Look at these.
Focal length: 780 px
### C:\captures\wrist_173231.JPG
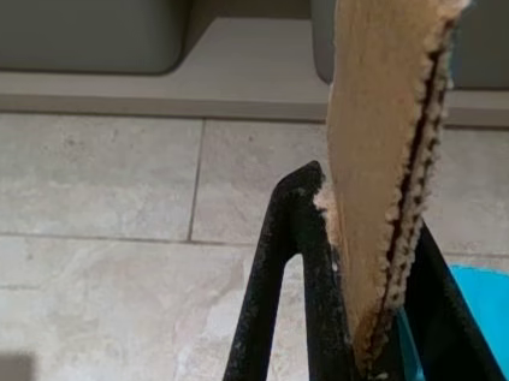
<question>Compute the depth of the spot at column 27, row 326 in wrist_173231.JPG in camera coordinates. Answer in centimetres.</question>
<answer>73.2 cm, roughly.</answer>
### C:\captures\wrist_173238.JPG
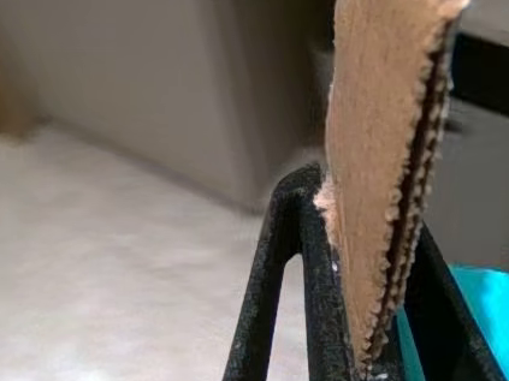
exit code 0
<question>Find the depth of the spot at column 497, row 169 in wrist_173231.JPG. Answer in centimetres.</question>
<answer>I'd say 78.5 cm.</answer>
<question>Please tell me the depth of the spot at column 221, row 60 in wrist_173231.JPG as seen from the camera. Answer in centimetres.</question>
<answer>I'd estimate 81.4 cm.</answer>
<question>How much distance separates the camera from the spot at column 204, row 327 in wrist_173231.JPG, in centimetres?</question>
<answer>I'd say 72.1 cm.</answer>
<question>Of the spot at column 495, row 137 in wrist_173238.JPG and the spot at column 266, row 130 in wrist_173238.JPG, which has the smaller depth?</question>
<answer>The spot at column 495, row 137 in wrist_173238.JPG, I think.</answer>
